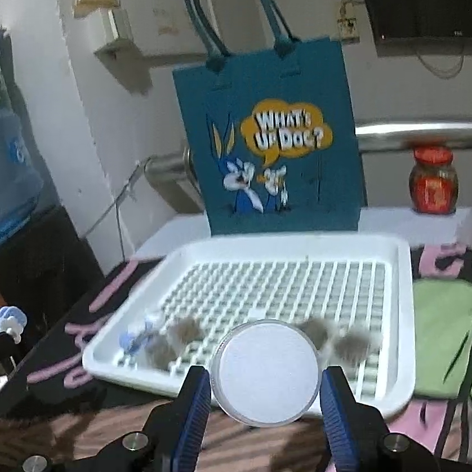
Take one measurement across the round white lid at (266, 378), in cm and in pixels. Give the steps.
Real size ≈ 3.9 cm
Opposite edges: (254, 322), (276, 425)
Apparent size = √((276 − 254)² + (425 − 322)²) = 105 px
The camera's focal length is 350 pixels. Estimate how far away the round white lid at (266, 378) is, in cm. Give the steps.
Distance from the camera = focal length × real size ÷ apparent size = 350 × 3.9 ÷ 105 = 13.0 cm
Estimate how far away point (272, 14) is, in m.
0.370
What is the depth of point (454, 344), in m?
0.282
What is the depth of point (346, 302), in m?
0.353
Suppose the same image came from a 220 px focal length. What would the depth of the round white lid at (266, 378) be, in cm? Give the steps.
Distance from the camera = focal length × real size ÷ apparent size = 220 × 3.9 ÷ 105 = 8.2 cm
